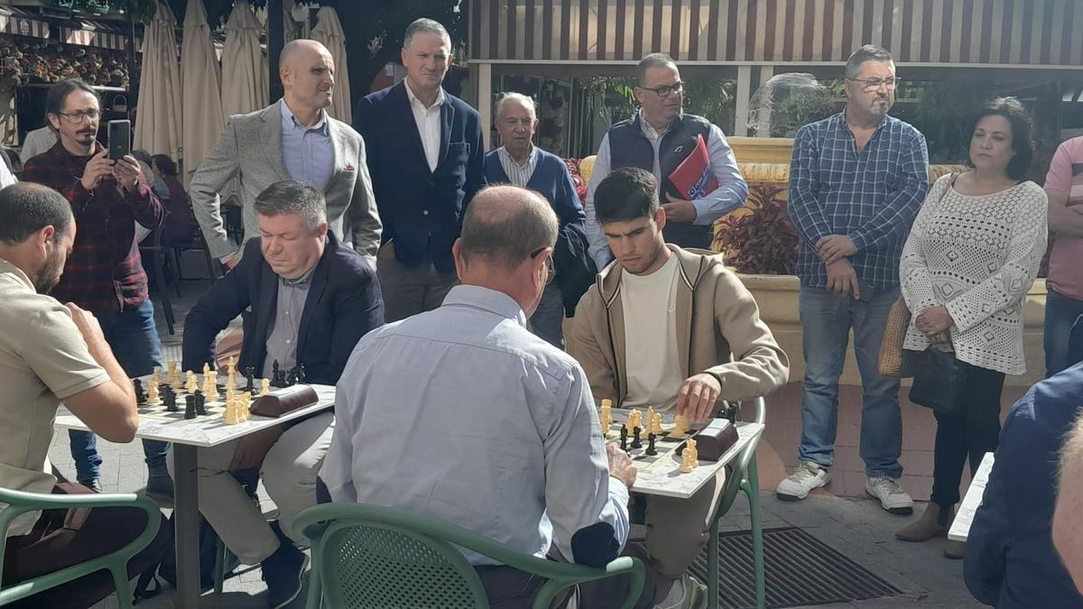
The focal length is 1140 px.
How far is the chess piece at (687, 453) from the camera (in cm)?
300.0
